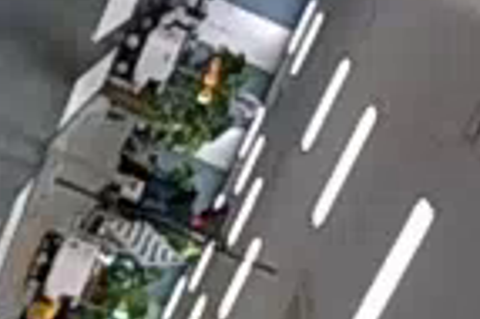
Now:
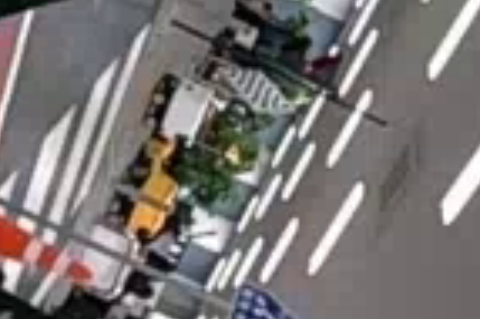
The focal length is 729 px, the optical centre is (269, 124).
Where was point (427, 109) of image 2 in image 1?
[315, 255]
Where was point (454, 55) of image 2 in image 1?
[337, 201]
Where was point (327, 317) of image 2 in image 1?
out of view
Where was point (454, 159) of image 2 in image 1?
[346, 304]
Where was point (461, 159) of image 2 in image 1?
[352, 304]
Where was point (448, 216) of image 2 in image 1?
out of view
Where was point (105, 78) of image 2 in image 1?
out of view
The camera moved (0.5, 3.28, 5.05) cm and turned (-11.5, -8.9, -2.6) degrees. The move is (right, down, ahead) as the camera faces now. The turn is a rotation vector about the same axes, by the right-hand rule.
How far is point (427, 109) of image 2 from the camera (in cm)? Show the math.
Same point in image 1: (315, 255)
Lens distortion: small
Corrected for the turn = (315, 255) rotated by (11.5, 8.9, 2.6) degrees = (427, 113)
Shift in y = 113 − 109 = 4 px, too small to triangulate
Estimated depth ≈ 657.2 cm
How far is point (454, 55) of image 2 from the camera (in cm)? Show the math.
Same point in image 1: (337, 201)
Lens distortion: small
Corrected for the turn = (337, 201) rotated by (11.5, 8.9, 2.6) degrees = (454, 60)
Shift in y = 60 − 55 = 5 px, too small to triangulate
Estimated depth ≈ 652.6 cm
